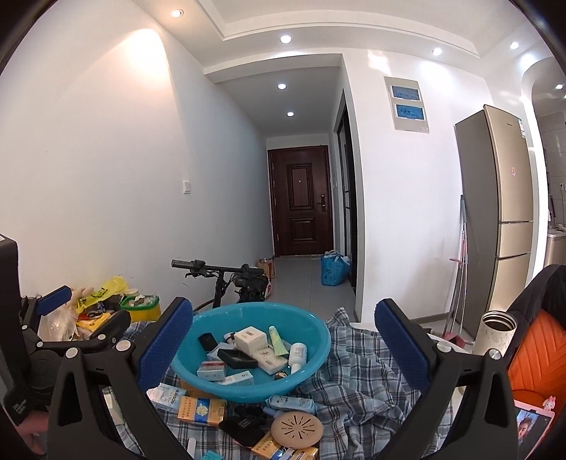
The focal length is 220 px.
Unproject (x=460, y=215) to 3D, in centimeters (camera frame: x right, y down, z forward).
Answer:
(150.2, -17.8, 136.5)

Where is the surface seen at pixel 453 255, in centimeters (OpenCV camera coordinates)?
(147.2, 16.3, 143.3)

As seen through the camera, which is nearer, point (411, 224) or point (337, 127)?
point (411, 224)

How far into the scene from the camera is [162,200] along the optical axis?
1.186 meters

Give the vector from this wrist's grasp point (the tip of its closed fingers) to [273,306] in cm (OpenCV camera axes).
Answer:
(-2.4, 15.3, 44.3)

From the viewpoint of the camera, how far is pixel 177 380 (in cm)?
36.0

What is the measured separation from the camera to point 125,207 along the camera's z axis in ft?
2.860

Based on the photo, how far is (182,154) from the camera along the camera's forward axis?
1.374 meters

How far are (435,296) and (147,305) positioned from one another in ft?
6.692

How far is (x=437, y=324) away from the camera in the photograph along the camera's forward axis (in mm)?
1481

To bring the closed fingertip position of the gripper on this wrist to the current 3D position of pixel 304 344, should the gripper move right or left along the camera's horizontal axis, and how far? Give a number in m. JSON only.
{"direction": "right", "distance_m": 0.051}

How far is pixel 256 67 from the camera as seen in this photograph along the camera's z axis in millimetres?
1540

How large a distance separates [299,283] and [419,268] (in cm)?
174.0

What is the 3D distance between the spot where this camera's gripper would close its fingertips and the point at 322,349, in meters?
0.300

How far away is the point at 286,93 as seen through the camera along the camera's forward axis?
7.425ft

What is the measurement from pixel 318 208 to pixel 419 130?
294.9cm

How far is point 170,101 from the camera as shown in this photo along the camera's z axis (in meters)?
1.132

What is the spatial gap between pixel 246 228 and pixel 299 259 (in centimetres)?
167.8

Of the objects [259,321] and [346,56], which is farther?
[346,56]

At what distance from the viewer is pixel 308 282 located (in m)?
2.968

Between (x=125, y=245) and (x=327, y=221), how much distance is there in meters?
3.772

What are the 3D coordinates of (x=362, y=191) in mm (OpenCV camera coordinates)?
(601, -331, 1519)

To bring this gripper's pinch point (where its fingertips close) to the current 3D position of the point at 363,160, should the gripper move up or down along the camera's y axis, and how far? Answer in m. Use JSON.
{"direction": "up", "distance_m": 0.602}

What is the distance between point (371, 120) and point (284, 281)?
237.9cm

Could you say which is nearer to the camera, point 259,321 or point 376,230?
point 259,321

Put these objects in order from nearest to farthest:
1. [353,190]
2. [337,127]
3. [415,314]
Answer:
[415,314]
[353,190]
[337,127]

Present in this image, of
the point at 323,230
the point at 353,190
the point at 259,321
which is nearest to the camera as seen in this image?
the point at 259,321
